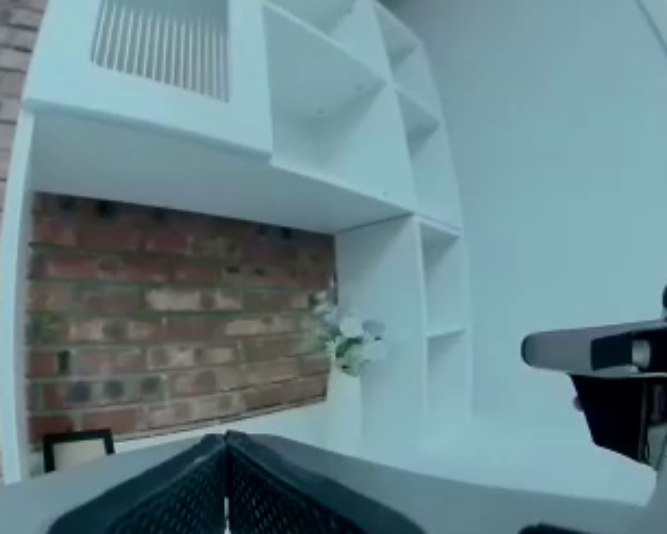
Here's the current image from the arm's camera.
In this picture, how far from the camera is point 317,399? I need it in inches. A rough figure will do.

34

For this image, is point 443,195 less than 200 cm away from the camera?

yep

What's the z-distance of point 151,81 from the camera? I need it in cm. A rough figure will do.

29

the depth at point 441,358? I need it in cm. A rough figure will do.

93

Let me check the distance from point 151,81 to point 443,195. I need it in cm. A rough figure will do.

83

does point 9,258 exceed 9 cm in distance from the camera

yep

